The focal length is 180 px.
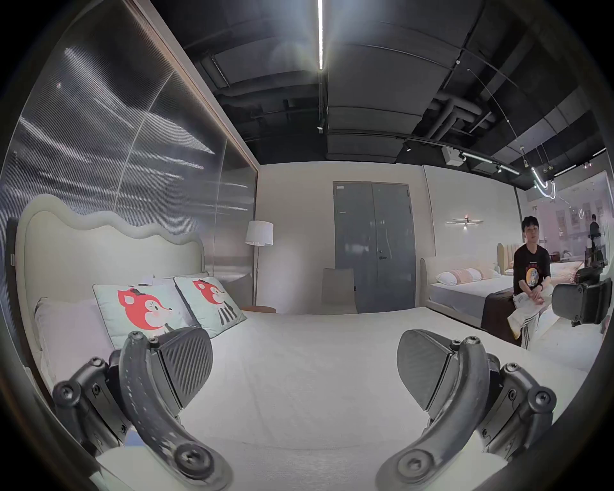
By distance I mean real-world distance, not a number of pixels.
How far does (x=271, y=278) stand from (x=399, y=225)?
7.865 ft

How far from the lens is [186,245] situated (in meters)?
1.29

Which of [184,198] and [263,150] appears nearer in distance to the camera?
[184,198]

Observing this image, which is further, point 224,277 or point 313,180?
point 313,180

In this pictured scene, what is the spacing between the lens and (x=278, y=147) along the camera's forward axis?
326.7 cm

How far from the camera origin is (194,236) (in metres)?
1.44

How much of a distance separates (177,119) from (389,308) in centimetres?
378.1

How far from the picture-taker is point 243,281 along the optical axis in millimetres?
2505

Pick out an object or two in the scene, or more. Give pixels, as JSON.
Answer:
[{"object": "red fox", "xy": [142, 311]}, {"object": "plain pale pillow", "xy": [69, 331]}, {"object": "cream wavy-topped padded headboard", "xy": [100, 238]}]

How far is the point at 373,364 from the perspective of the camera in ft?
1.93

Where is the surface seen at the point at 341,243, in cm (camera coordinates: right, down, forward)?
(55.7, -2.5, 296.9)

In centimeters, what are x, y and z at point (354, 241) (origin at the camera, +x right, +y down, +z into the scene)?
(78.8, -5.7, 295.6)

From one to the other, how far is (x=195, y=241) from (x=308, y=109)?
2979 millimetres

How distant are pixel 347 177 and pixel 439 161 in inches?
87.97

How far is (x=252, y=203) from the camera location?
3033 mm

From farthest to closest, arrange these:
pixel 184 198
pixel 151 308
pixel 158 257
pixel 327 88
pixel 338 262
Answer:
1. pixel 338 262
2. pixel 327 88
3. pixel 184 198
4. pixel 158 257
5. pixel 151 308

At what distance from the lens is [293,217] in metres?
3.06

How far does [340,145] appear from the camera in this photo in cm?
268.5
